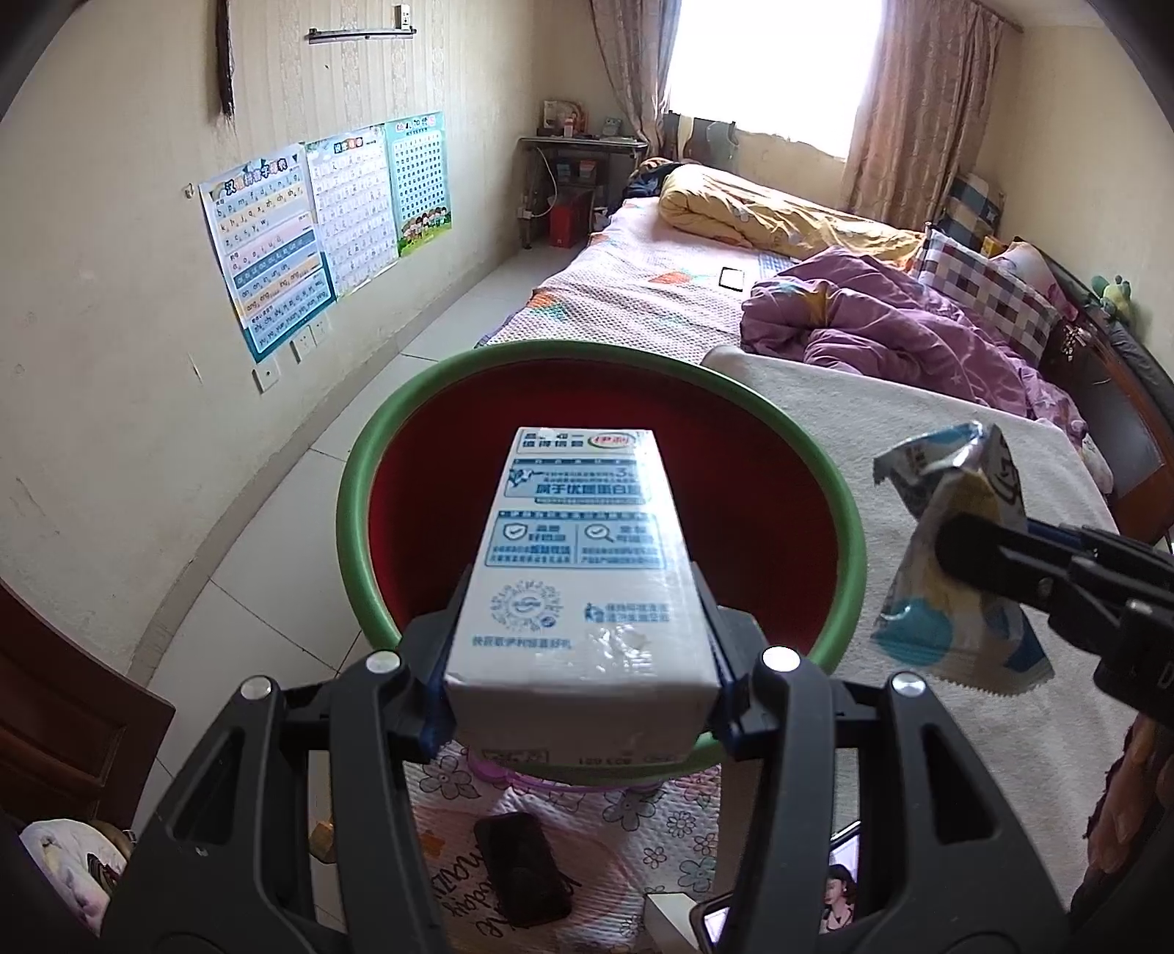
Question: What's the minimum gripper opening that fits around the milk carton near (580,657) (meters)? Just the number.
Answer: 0.049

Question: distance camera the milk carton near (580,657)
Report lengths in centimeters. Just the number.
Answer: 7.8

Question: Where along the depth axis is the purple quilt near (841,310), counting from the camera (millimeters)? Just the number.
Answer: 844

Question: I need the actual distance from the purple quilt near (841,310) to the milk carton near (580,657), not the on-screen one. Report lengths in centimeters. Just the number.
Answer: 102.7

